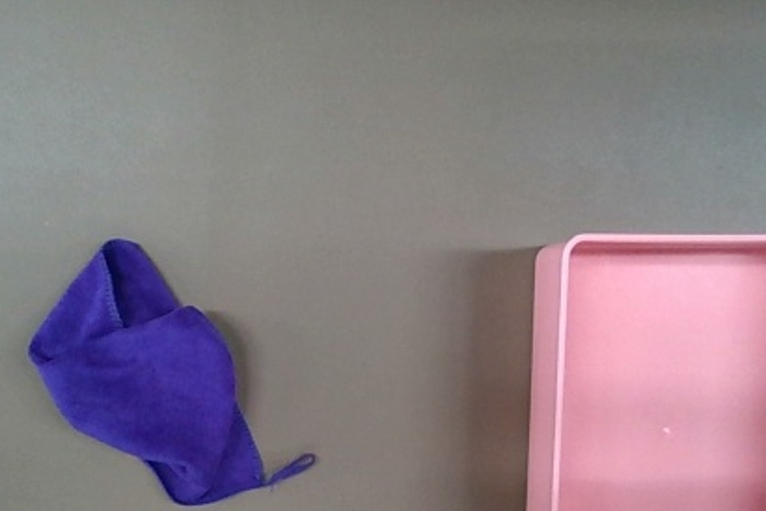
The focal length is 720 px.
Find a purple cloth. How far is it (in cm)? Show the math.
Location: (135, 366)
Edge pixels: (65, 294), (253, 488)
Apparent size = sqrt((253 - 65)**2 + (488 - 294)**2) = 270 px
Real size ~ 20.8 cm
Depth = focal length * real size / apparent size = 720 * 20.8 / 270 = 55.5 cm
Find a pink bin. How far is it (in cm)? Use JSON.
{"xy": [718, 390], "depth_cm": 58.0}
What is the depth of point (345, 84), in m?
0.532
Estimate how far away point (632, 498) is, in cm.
59.5
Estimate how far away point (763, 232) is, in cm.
56.0
